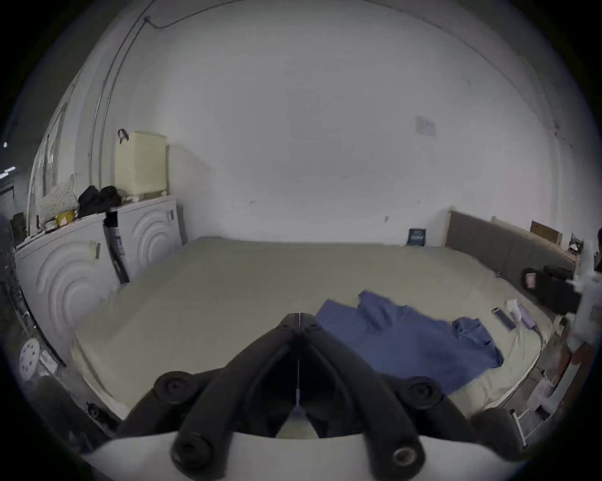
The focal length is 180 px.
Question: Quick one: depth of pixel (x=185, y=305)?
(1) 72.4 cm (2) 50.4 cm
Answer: 2

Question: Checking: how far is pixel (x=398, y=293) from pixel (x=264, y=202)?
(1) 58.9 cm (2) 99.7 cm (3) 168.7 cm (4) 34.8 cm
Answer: 2

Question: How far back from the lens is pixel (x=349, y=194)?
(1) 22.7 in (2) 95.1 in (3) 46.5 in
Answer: 3

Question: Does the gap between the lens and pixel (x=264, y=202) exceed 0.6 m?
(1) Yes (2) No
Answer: 1

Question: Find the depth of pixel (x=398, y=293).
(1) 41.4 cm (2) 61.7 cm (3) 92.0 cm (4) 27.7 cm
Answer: 2

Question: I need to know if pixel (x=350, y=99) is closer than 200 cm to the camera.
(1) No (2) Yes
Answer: 2

